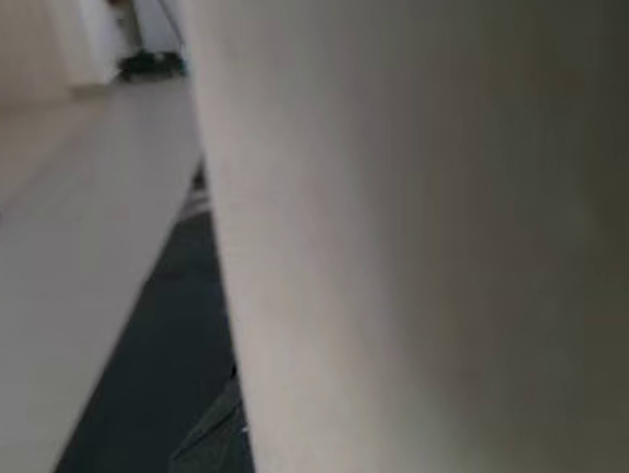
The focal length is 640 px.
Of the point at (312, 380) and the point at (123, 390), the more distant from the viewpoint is the point at (123, 390).
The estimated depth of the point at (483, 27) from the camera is 40 mm.
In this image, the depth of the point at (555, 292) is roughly 44 mm.
